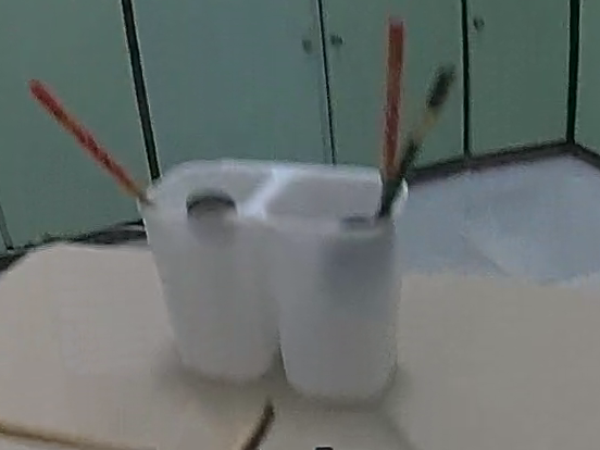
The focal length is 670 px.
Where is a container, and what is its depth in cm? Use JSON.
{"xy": [210, 261], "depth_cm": 37.1}
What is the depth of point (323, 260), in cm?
34.0
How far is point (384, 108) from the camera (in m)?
1.795
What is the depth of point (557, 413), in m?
0.364
